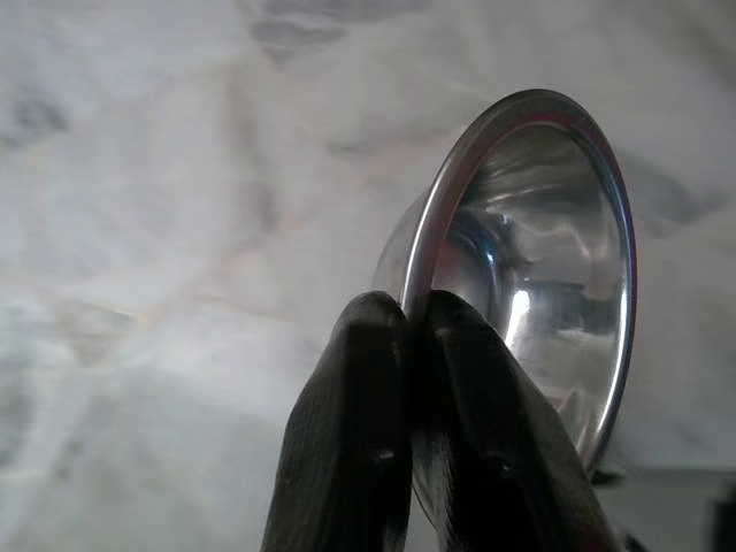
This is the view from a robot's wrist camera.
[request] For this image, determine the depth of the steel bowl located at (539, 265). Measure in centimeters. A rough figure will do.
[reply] Roughly 18 cm from the viewpoint.
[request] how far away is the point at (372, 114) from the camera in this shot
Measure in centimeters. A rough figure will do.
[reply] It's about 80 cm away.
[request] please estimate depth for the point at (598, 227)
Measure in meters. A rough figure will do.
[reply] Somewhere near 0.17 m.
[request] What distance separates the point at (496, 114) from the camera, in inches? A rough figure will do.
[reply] Somewhere near 4 in.
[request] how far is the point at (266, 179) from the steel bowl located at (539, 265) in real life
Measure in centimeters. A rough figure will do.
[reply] Somewhere around 69 cm.
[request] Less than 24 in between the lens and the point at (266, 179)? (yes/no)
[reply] no
